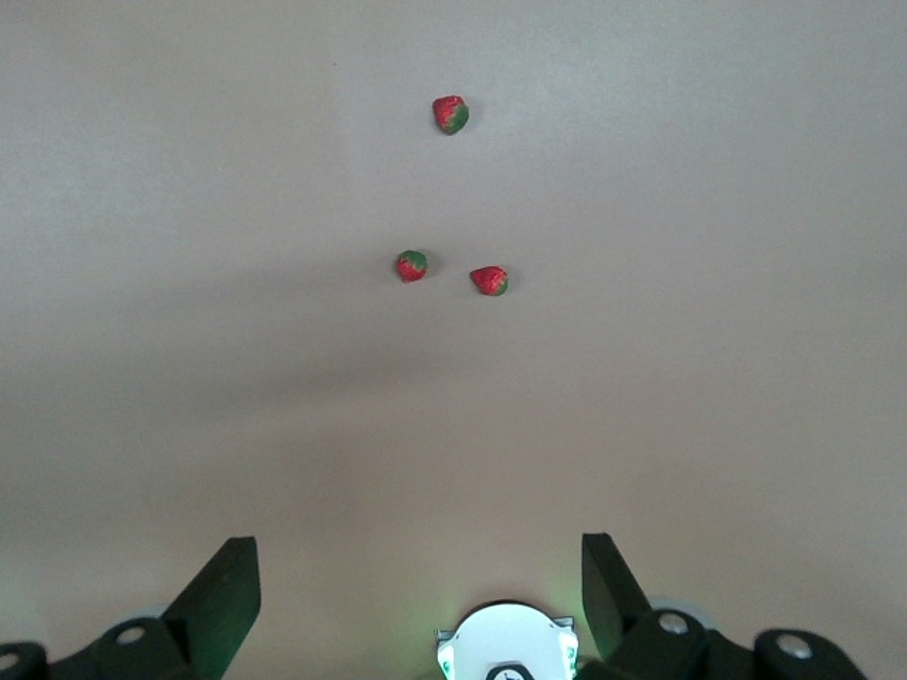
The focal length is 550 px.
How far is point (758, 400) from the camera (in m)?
0.644
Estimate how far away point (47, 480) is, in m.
0.682
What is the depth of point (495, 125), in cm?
55.0
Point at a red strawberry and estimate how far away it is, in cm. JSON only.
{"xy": [489, 279], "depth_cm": 57.9}
